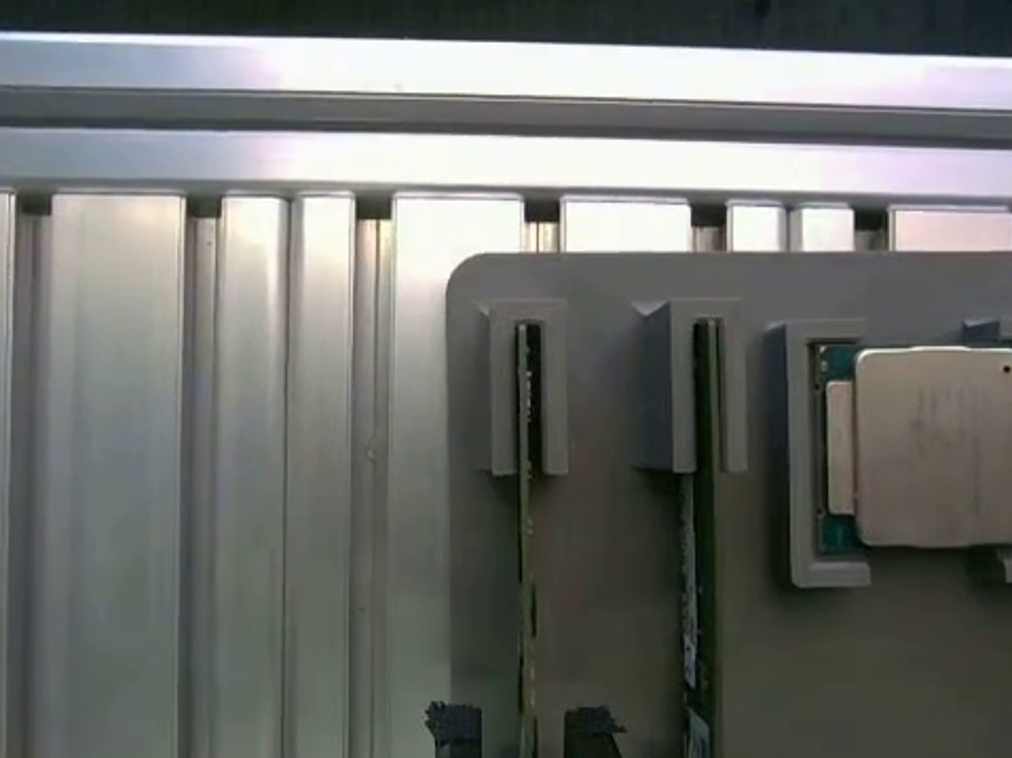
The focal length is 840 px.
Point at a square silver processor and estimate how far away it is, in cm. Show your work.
Location: (941, 412)
Edges: (942, 347), (942, 547)
Size in pixels = 547 - 347 = 200 px
Real size ~ 4.3 cm
Distance = focal length * real size / size in pixels = 840 * 4.3 / 200 = 18.1 cm
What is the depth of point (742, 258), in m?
0.192
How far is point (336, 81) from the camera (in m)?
0.196
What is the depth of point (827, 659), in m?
0.188
